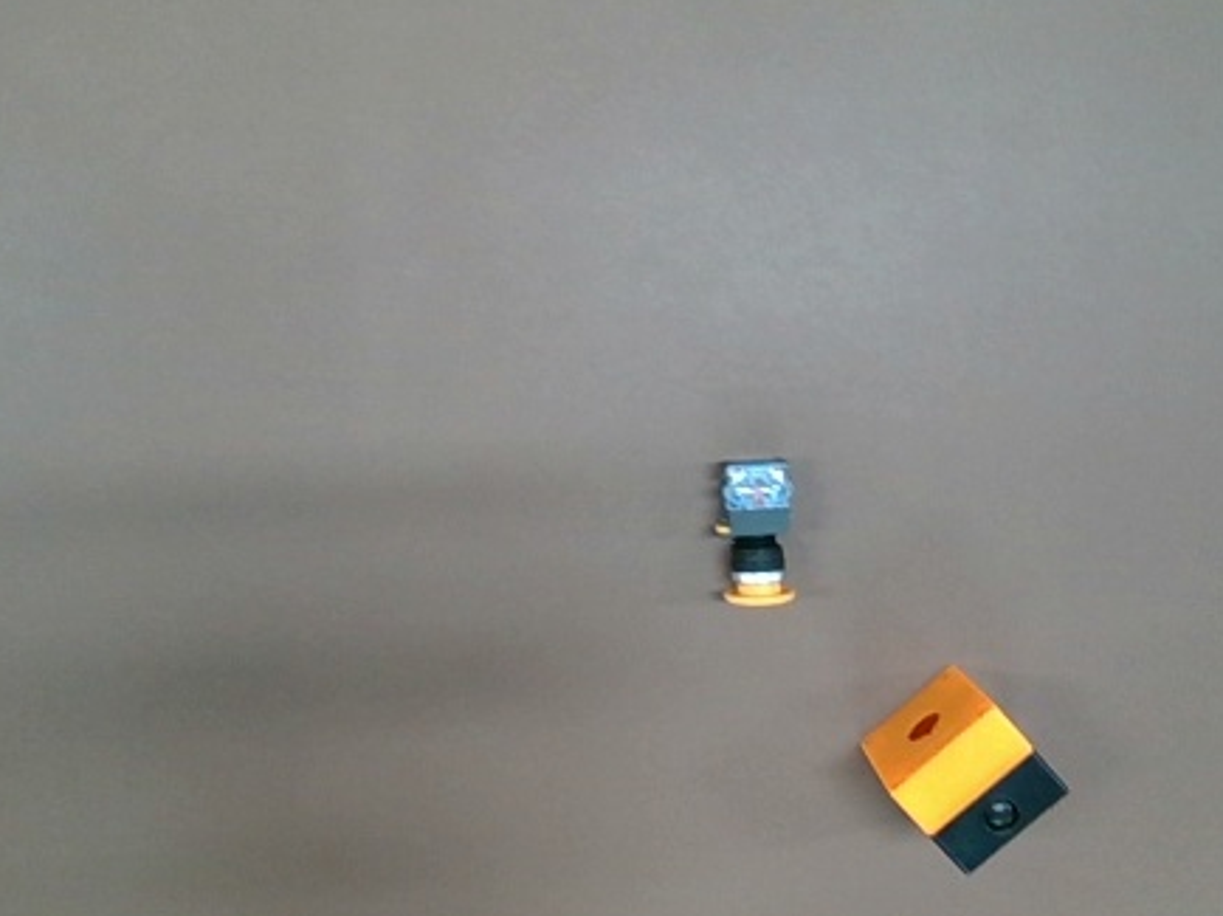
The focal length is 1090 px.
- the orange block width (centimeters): 7.1
